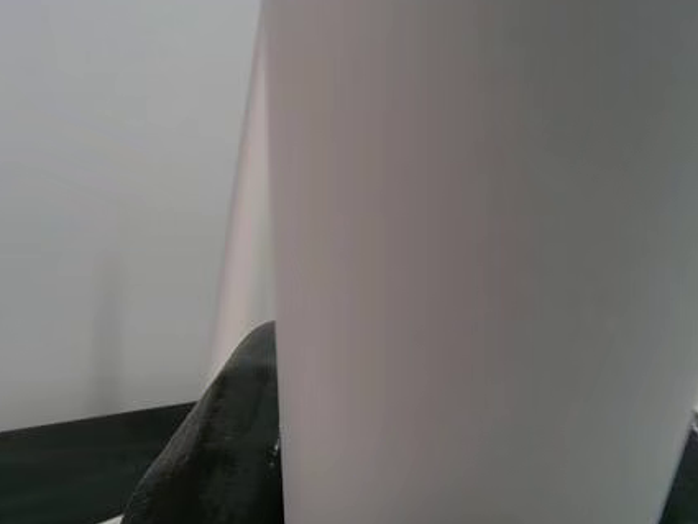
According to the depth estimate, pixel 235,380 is 71 mm from the camera.
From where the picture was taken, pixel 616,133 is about 51 mm away.
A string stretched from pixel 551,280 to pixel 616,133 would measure 13 mm.
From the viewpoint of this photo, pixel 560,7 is 48 mm away.
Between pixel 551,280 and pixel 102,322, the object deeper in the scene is pixel 102,322.
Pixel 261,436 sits 64 mm from the camera.
